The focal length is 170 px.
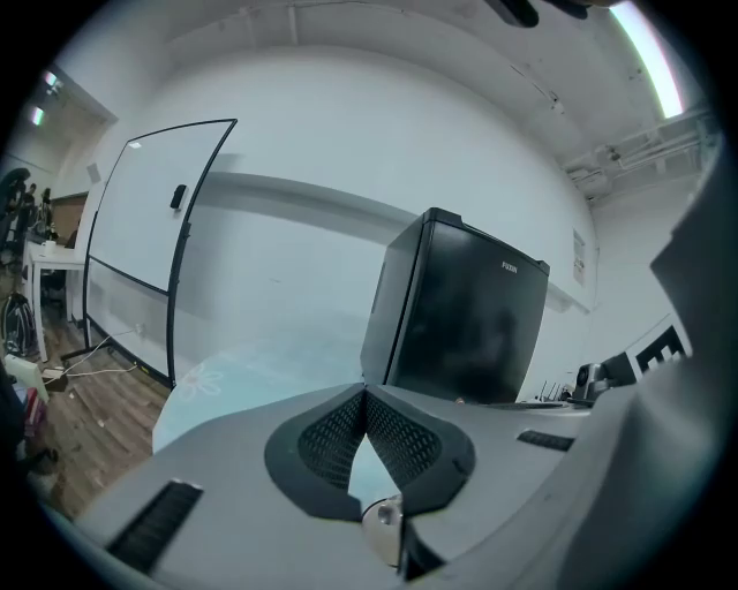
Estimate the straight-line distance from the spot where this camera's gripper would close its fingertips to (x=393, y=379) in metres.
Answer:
0.232

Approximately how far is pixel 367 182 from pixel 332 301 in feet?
2.080

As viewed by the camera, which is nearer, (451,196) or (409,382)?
(409,382)

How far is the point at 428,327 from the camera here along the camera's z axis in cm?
30.8

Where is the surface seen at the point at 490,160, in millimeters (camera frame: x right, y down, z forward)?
(852, -948, 888)

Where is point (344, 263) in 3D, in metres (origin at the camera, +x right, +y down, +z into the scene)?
(-0.132, -0.175, 0.920)

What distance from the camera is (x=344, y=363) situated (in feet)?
2.091

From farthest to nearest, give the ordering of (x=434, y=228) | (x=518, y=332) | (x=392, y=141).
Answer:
1. (x=392, y=141)
2. (x=518, y=332)
3. (x=434, y=228)

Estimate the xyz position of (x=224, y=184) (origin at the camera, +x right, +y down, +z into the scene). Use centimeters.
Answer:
(-87.3, -67.1, 76.4)

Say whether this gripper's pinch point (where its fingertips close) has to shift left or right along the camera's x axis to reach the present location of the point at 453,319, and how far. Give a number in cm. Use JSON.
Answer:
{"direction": "right", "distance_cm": 15.3}

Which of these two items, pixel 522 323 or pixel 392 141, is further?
pixel 392 141

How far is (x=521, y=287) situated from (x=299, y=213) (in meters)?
1.006

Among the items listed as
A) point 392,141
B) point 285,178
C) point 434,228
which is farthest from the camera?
point 392,141

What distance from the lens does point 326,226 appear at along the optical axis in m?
0.893

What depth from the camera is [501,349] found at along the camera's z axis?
0.327 metres

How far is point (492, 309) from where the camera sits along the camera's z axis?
0.319 meters

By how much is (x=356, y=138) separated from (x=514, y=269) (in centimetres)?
96.7

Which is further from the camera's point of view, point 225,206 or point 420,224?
point 225,206

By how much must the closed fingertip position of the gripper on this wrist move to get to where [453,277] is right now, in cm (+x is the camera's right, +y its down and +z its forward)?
(15.1, -8.8, 19.7)

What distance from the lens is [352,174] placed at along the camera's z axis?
752 millimetres

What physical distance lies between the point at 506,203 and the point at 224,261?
1814mm

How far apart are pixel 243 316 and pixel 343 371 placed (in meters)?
0.686

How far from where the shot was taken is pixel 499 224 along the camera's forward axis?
0.913 metres

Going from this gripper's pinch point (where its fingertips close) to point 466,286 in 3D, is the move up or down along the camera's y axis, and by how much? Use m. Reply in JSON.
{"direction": "up", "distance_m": 0.072}

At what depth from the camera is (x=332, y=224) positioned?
89.6 cm

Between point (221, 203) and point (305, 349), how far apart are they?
0.996m

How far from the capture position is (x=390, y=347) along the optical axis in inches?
13.64
